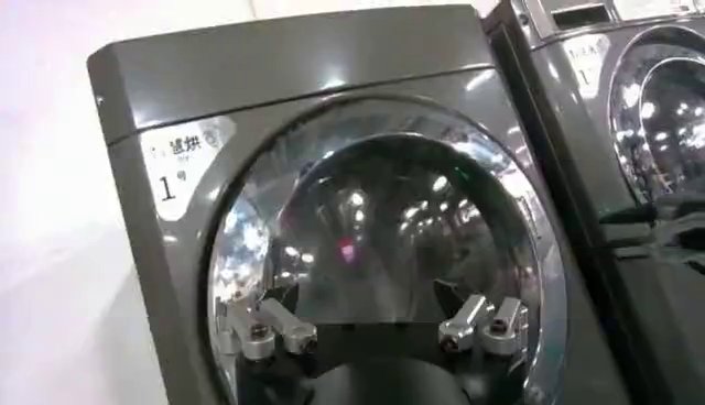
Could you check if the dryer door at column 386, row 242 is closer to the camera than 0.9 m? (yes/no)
yes

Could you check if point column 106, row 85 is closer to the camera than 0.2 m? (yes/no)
no

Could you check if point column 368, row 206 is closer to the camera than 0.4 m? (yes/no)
no

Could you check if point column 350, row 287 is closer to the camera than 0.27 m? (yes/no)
no

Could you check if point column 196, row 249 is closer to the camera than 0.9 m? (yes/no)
yes

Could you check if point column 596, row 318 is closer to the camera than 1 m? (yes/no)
yes

